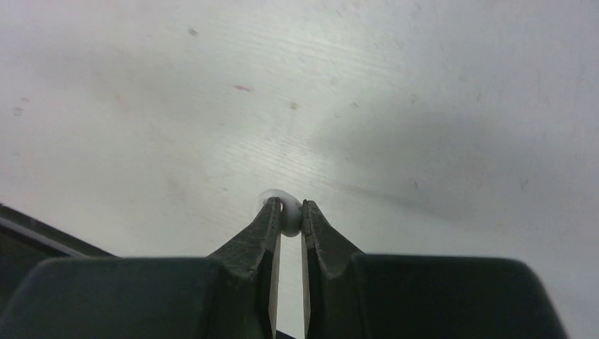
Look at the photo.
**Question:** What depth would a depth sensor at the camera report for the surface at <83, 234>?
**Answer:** 0.306 m

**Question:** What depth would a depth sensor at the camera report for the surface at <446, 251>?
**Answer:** 0.222 m

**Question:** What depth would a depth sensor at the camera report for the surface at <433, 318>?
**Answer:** 0.030 m

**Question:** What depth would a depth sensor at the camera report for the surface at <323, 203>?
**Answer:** 0.236 m

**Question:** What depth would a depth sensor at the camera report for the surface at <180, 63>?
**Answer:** 0.236 m

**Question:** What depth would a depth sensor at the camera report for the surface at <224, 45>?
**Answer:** 0.225 m

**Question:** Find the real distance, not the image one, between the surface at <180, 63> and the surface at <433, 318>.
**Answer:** 0.250 m

